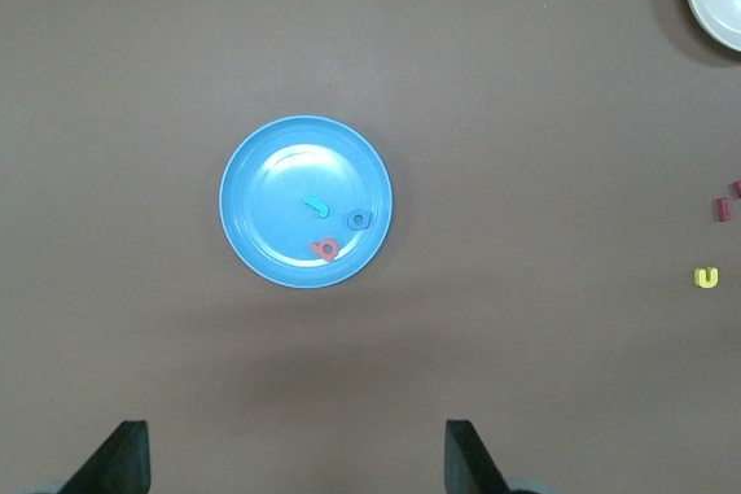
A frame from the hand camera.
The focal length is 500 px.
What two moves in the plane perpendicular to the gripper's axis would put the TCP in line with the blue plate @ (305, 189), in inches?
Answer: Left 0.8 in, up 3.3 in.
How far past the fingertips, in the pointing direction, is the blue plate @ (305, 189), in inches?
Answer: 17.2 in.
